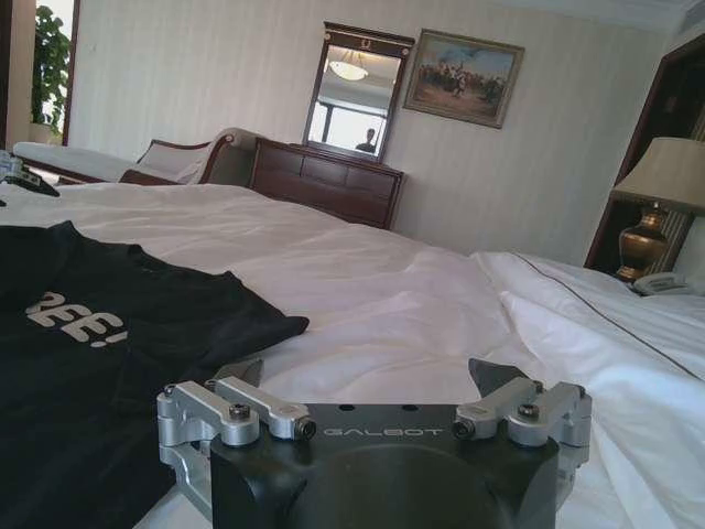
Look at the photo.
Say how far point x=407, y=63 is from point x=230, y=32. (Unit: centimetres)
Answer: The distance is about 155 cm.
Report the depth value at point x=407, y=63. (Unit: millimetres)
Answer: Maybe 3443 mm.
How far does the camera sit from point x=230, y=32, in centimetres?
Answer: Looks like 367 cm.
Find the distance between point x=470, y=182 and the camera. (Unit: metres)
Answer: Around 3.52 m.
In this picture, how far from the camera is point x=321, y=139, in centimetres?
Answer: That's 366 cm.
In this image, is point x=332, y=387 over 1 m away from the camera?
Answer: no
